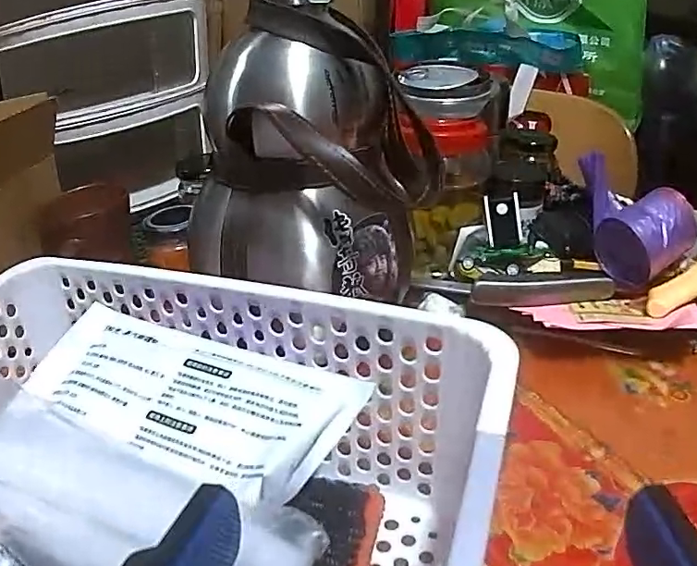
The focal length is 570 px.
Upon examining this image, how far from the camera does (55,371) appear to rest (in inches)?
9.31

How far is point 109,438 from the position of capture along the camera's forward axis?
0.657 feet

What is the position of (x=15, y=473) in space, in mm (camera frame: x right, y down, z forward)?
(-129, 67, 179)

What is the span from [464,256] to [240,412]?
0.29 m

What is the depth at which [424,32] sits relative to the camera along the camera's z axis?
2.862 ft

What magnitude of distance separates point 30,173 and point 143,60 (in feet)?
0.48

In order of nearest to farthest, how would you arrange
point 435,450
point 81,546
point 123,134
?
point 81,546, point 435,450, point 123,134

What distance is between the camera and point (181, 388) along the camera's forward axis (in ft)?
0.72

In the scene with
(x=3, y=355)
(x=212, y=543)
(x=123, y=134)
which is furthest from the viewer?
(x=123, y=134)

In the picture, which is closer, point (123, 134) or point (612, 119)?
point (123, 134)

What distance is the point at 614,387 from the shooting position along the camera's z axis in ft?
1.23

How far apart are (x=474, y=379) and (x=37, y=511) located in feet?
0.60

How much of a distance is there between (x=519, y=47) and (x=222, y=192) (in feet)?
2.17

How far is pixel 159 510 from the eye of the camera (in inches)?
6.59

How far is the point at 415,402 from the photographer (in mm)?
265

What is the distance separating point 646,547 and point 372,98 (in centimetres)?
28.8

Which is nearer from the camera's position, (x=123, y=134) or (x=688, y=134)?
(x=123, y=134)

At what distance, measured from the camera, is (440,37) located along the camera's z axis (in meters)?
0.87

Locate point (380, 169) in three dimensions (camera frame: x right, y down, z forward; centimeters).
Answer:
(1.7, -6.3, 31.0)

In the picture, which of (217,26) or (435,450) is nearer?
(435,450)

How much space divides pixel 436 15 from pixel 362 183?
69.7 centimetres

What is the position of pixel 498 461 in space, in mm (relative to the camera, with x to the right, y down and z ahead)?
(48, 57, 171)

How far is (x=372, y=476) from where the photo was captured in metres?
0.30
